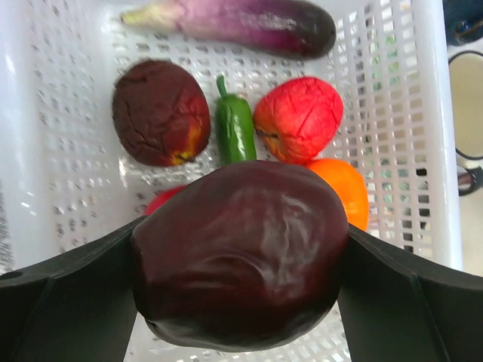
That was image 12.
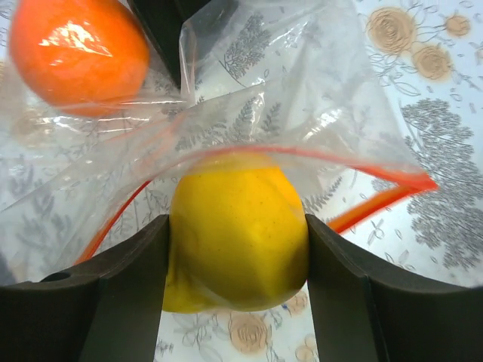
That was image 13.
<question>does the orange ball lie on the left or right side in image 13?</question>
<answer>left</answer>
